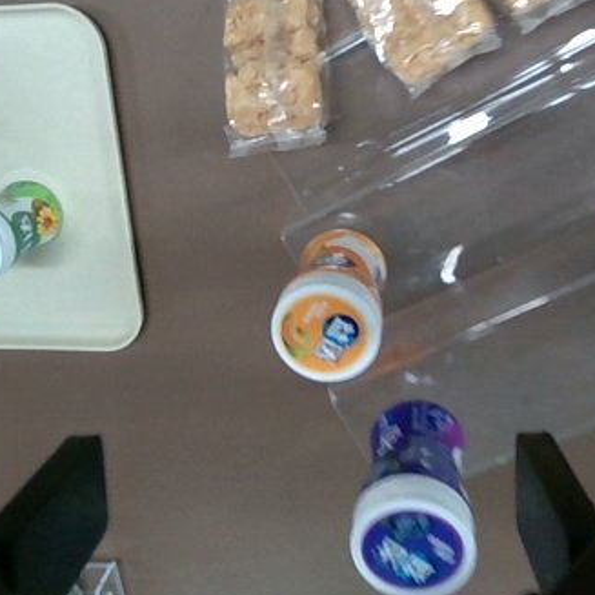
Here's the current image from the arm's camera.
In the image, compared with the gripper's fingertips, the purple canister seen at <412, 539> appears lower.
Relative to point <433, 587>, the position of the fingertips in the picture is higher.
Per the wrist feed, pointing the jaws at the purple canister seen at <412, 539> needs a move down.
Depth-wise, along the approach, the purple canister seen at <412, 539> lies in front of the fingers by 136 millimetres.
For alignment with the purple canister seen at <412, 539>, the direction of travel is right.
